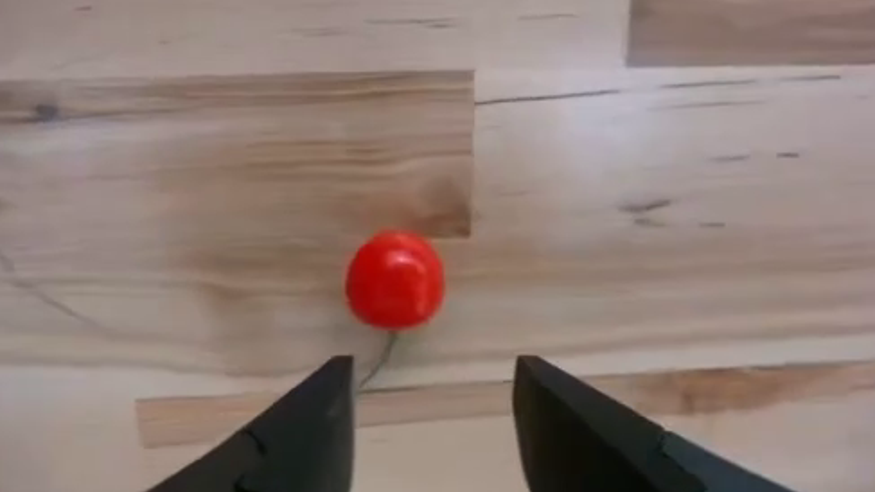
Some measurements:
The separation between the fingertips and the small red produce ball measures 4 centimeters.
